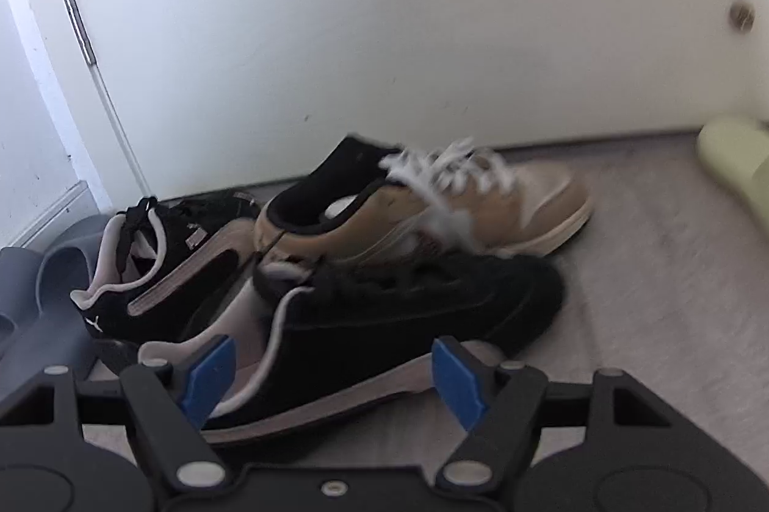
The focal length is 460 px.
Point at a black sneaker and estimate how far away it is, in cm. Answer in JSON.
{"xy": [346, 342], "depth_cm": 19.3}
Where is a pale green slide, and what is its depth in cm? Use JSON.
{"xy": [725, 147], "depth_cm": 29.4}
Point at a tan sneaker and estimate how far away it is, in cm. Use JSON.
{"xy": [373, 202], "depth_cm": 25.0}
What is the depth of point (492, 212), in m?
0.28
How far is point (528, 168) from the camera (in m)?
0.32
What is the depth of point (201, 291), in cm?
33.8
